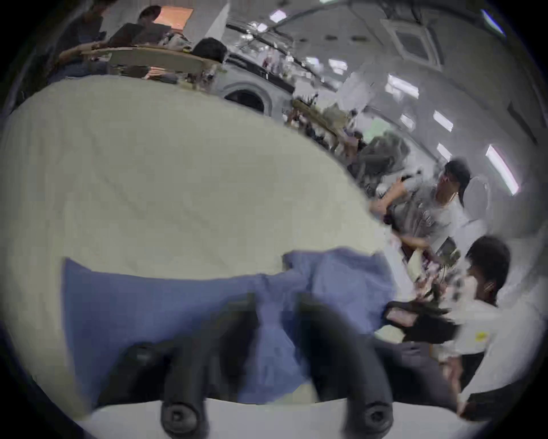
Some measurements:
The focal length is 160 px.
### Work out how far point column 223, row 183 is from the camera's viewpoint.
around 238 millimeters

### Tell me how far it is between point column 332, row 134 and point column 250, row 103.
around 846 millimeters

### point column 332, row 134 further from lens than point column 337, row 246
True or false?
true

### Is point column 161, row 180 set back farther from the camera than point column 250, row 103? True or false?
false

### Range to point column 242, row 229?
around 202 millimeters

